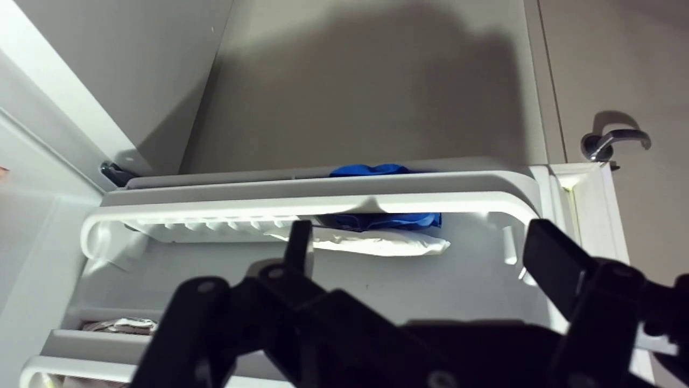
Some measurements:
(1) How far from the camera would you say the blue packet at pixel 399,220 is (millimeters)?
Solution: 392 mm.
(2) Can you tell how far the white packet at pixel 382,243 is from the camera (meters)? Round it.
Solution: 0.37 m.
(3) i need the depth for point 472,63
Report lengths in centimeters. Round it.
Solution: 101 cm.
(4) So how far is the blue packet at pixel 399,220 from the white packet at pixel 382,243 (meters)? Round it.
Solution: 0.03 m.
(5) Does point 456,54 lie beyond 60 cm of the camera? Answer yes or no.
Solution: Yes.
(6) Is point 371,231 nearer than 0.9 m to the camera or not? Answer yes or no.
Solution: Yes.
